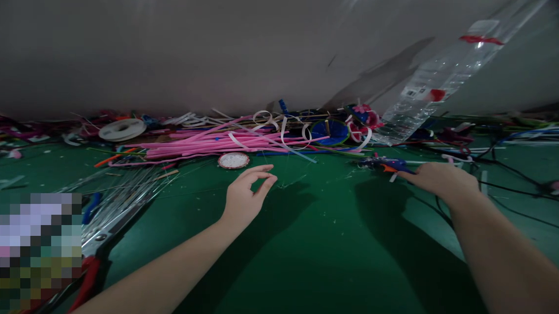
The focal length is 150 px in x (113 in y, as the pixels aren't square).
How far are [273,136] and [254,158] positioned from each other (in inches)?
3.92

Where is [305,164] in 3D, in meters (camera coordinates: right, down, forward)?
(0.067, 0.025, 0.396)

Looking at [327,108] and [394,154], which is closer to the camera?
[394,154]

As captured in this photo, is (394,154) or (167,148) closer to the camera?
(167,148)

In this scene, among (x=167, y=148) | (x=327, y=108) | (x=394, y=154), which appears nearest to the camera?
(x=167, y=148)

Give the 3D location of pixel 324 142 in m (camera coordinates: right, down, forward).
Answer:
(0.126, -0.054, 0.437)

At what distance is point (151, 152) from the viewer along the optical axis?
0.371 meters

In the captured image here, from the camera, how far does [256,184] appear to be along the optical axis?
0.838 ft

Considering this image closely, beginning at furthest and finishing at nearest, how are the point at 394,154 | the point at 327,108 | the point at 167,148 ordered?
the point at 327,108 > the point at 394,154 > the point at 167,148

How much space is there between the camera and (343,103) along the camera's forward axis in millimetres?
532

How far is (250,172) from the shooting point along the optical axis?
0.252 meters

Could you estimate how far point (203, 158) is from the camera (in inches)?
15.62

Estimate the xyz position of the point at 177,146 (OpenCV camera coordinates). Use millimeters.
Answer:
(-250, -33, 372)

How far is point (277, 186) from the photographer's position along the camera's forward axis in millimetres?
326

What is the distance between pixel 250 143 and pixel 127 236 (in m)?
0.323

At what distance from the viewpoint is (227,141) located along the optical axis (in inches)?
15.90

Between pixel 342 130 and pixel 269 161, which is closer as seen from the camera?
pixel 269 161

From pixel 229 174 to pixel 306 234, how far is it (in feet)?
0.731

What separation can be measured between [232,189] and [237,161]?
160 millimetres

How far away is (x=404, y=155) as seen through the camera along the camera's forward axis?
1.438 ft

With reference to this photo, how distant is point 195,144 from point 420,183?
0.491m

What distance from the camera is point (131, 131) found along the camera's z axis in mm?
460

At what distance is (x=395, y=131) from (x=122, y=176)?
0.720 metres
